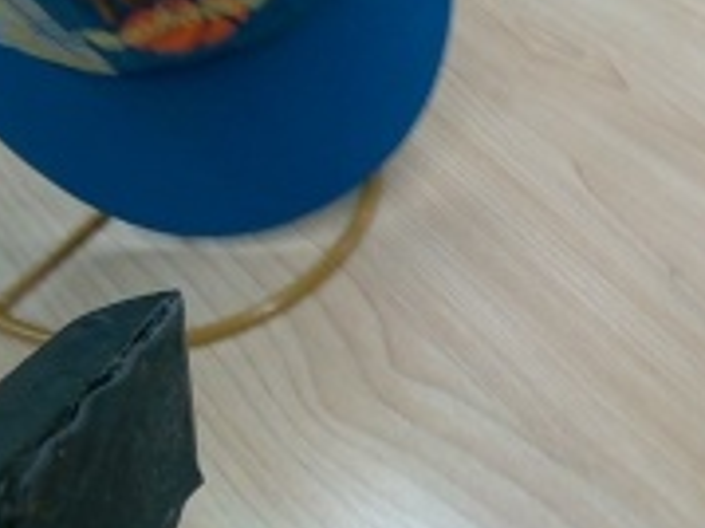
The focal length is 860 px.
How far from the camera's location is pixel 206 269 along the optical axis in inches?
11.44

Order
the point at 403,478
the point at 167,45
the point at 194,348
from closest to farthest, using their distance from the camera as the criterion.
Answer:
the point at 167,45 < the point at 403,478 < the point at 194,348

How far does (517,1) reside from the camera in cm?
37.8

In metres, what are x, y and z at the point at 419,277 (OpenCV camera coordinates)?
(0.023, 0.005, 0.286)

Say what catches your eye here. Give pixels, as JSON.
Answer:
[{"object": "ring", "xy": [53, 262]}]

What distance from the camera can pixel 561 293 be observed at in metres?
0.280

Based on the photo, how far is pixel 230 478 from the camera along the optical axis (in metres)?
0.245

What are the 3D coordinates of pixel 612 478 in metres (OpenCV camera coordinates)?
(0.075, 0.062, 0.239)

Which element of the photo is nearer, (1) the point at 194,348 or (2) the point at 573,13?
(1) the point at 194,348

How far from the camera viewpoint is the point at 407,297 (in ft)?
0.920

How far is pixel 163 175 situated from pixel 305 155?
0.043m

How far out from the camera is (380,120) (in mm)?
275

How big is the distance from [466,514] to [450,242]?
0.321 ft

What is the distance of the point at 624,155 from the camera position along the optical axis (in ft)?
1.041

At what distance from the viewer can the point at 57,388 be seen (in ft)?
0.261

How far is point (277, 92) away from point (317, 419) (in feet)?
0.317

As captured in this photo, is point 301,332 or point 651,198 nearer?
point 301,332

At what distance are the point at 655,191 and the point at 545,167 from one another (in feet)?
0.137
